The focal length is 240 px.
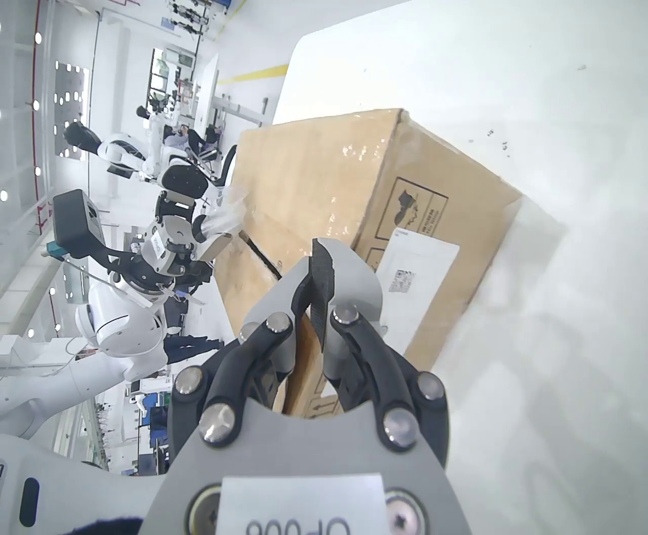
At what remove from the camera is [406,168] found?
0.12 meters

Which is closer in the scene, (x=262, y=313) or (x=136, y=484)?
(x=262, y=313)

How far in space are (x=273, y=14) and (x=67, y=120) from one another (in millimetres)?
5650

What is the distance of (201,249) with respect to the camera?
270 mm

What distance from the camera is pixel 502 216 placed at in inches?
7.10

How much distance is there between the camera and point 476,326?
211 mm

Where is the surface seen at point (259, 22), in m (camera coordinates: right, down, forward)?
(-0.723, -2.982, 2.920)

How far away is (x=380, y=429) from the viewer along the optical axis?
2.18 inches

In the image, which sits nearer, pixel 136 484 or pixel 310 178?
pixel 310 178

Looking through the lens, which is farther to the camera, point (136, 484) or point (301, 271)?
point (136, 484)

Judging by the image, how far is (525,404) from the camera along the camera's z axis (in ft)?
0.57

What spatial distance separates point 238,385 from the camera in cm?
6.4

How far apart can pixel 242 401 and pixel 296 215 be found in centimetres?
13.1

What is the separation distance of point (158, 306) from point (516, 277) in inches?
16.79

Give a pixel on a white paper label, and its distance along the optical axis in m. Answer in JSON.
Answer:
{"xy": [421, 268], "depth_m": 0.158}

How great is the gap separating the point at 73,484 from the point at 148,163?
74.61 inches

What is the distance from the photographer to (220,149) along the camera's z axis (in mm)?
3785

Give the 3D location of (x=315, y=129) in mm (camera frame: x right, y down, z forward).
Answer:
(-1, -86, 162)
